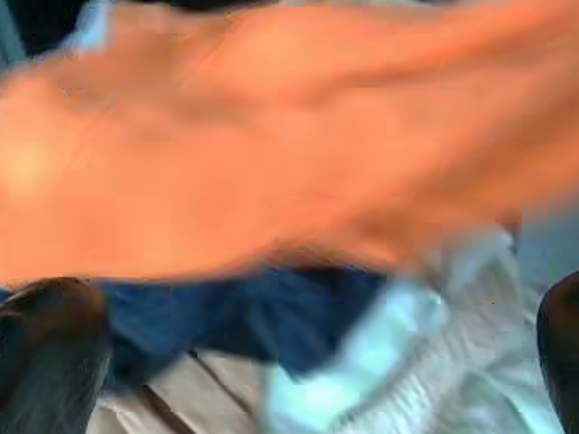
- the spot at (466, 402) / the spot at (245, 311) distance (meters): 0.09
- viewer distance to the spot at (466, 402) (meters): 0.25
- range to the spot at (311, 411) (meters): 0.25
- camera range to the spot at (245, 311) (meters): 0.24
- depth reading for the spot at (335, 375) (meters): 0.25
